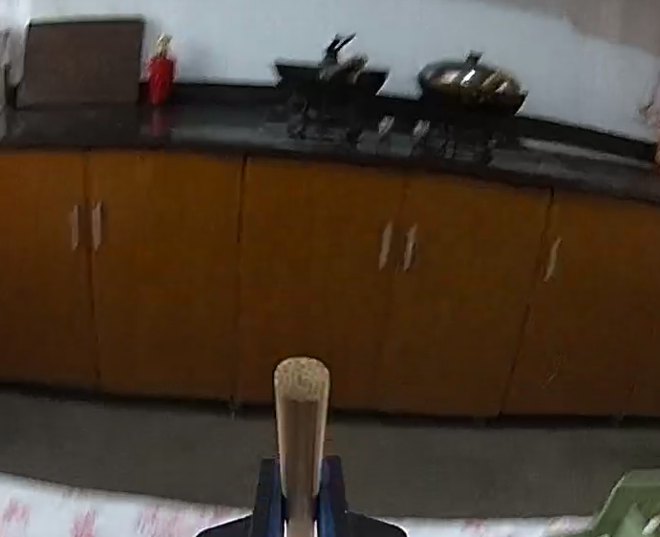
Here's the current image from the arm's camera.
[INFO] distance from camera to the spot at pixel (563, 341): 1.48 m
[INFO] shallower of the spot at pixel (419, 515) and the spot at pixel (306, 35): the spot at pixel (419, 515)
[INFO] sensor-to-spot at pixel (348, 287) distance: 1.40 m
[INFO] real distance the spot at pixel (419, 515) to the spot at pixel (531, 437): 0.49 m
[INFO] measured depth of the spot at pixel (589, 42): 1.73 m
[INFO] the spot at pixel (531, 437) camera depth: 1.56 m
